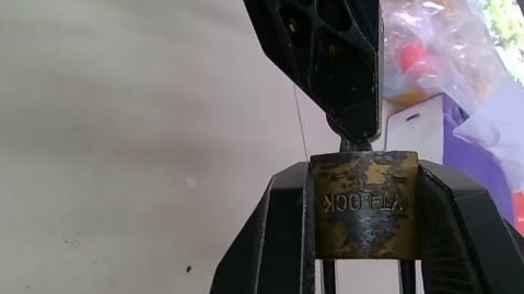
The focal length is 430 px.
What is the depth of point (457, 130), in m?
0.435
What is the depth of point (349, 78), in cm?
10.1
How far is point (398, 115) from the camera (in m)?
0.475
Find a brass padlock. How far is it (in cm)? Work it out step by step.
Pixel: (363, 188)
Opposite edges: (364, 152), (366, 258)
Apparent size = sqrt((366 - 364)**2 + (258 - 152)**2) = 106 px
Actual size ~ 2.3 cm
Distance from the camera = focal length * actual size / apparent size = 430 * 2.3 / 106 = 9.3 cm
